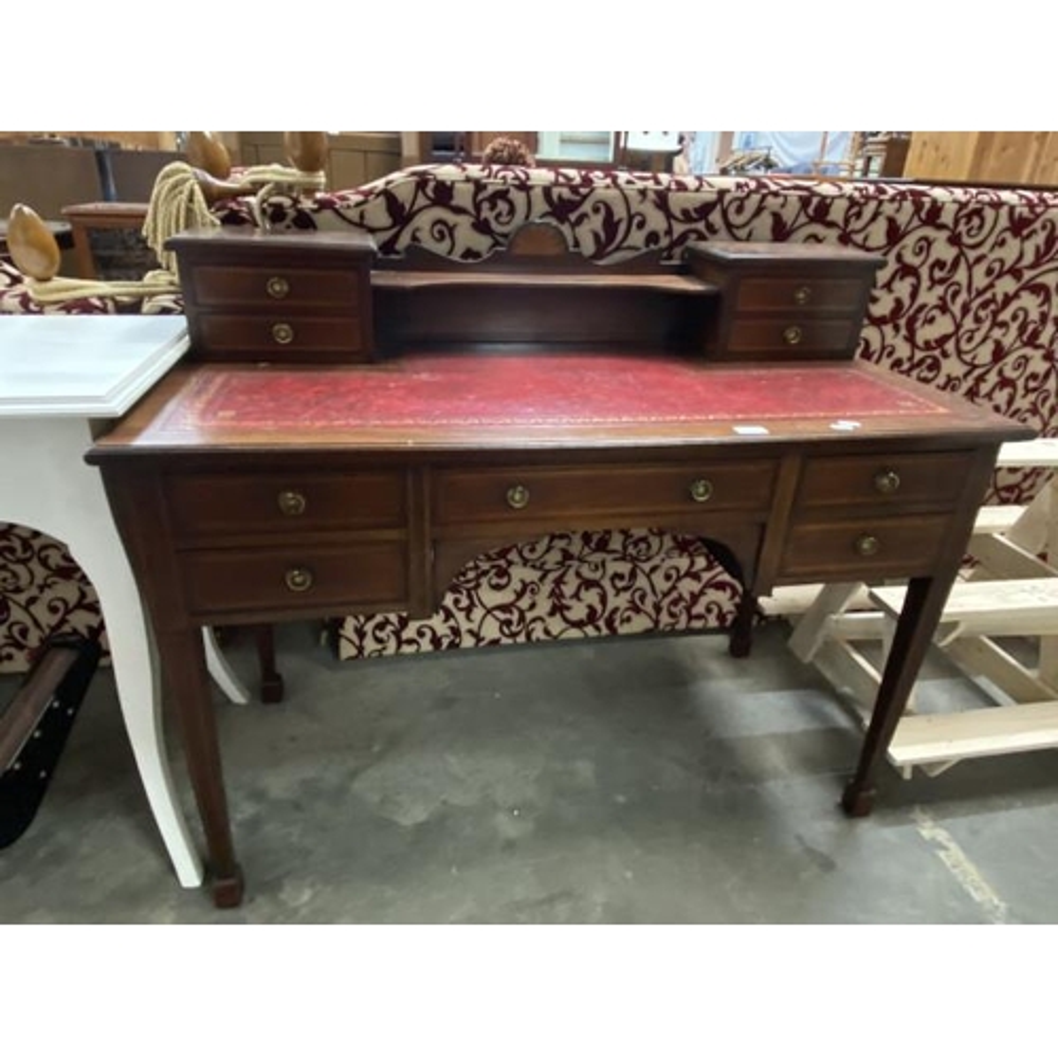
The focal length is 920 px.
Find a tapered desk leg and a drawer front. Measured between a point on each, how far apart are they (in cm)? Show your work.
Tapered desk leg: pixel (202, 756), depth ≈ 126.9 cm
Drawer front: pixel (599, 494), depth ≈ 120.4 cm
Difference in the image plane ≈ 65.2 cm
Depth difference = 126.9 − 120.4 = 6.5 cm
Distance = √(difference in the image plane² + depth difference²) = √(65.2² + 6.5²) = 65.5 cm
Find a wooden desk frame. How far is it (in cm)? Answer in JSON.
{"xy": [521, 479], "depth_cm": 117.3}
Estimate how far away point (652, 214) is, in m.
1.596
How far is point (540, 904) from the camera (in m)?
1.398
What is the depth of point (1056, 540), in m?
1.864
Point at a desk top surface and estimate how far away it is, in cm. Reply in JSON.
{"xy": [536, 405], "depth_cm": 125.7}
